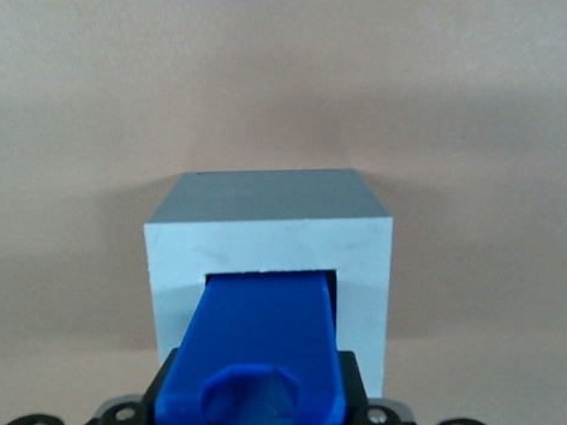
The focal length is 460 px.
**Question:** Less than 50 cm between the lens and pixel (x=1, y=209)?
**Answer:** yes

**Question:** Let me know the depth of pixel (x=103, y=43). Give it in centimeters. Digits only.
**Answer:** 22.1

**Question:** Estimate how far from the lens pixel (x=155, y=19) is. Give it in centimeters. Digits only.
**Answer:** 21.9

**Question:** What distance separates pixel (x=368, y=121) from the camera in centimeters? Digits only.
**Answer:** 23.7

